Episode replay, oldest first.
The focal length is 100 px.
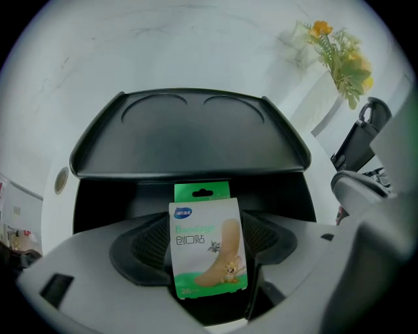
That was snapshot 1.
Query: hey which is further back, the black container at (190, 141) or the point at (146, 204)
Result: point at (146, 204)
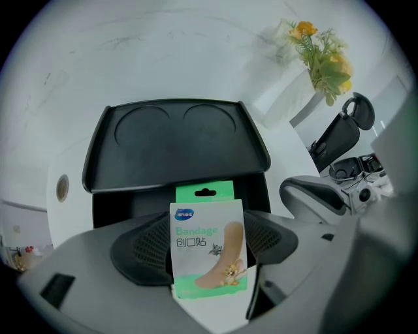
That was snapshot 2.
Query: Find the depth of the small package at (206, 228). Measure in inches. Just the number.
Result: 3.0
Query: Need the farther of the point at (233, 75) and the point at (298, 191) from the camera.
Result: point at (233, 75)
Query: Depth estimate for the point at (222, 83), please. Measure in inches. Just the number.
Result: 7.9
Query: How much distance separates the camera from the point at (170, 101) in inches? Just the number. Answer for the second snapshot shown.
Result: 5.6
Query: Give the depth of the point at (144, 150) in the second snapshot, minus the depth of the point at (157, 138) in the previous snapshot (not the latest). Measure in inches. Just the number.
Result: 1.2
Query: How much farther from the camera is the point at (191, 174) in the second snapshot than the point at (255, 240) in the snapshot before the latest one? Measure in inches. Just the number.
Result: 2.1
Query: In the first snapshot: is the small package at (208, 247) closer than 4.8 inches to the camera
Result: yes
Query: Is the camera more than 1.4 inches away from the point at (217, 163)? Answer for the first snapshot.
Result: yes
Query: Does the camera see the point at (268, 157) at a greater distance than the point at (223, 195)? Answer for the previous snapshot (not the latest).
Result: no
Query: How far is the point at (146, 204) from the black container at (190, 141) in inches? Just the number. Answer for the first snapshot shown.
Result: 3.6
